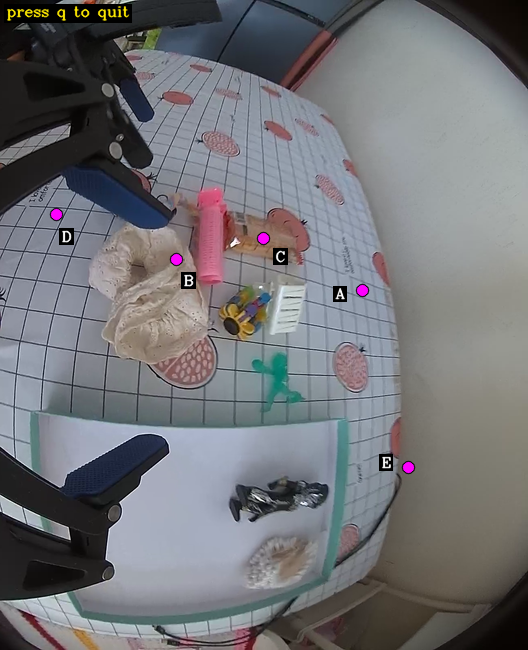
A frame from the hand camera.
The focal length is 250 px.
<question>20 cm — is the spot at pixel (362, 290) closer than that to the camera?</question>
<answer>nope</answer>
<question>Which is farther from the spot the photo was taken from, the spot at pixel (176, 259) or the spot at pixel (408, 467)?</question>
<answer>The spot at pixel (408, 467) is the more distant one.</answer>
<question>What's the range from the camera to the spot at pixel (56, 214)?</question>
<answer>Somewhere near 18.8 cm.</answer>
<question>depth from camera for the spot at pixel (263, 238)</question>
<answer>The spot at pixel (263, 238) sits about 25.4 cm away.</answer>
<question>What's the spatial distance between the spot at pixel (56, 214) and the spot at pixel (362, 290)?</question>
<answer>Best guess: 41.2 cm.</answer>
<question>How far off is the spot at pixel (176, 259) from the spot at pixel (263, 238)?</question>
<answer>Best guess: 11.1 cm.</answer>
